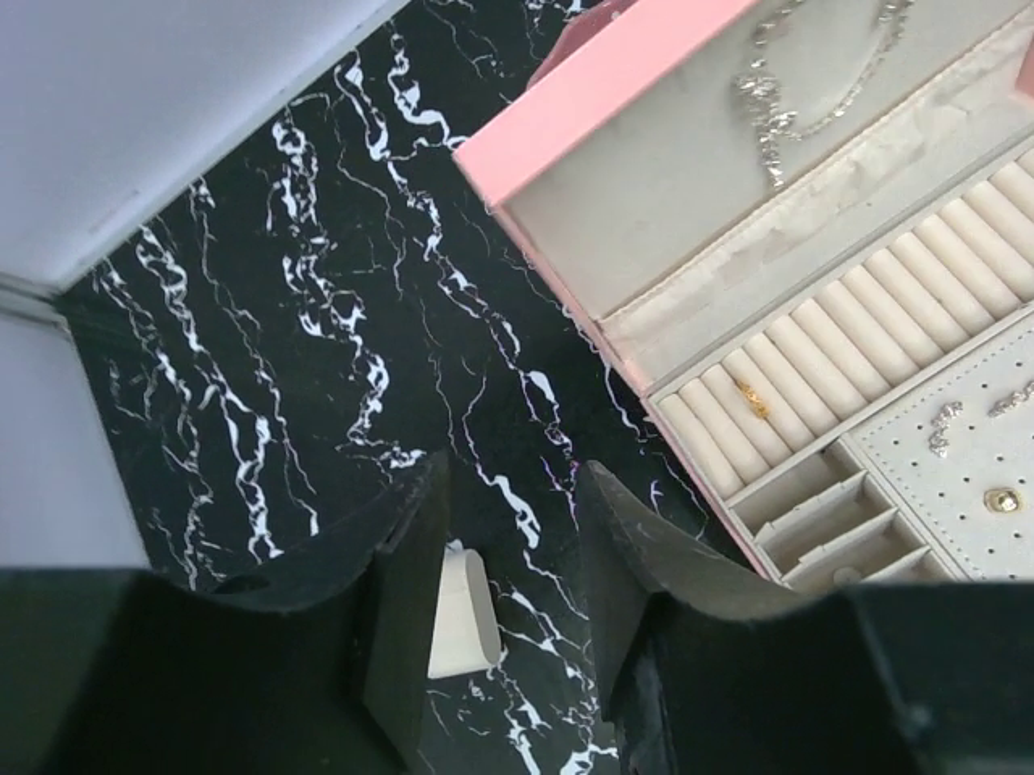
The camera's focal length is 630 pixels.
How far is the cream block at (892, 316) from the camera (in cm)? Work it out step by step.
Physical span ≈ 5.7 cm
Endpoints: (850, 270), (933, 361)
Apparent span = √((933 - 850)² + (361 - 270)²) = 123 px
Depth = focal length × physical span / apparent span = 630 × 5.7 / 123 = 29.2 cm
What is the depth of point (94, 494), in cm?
52.2
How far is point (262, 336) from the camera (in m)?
0.50
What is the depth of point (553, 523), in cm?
40.3
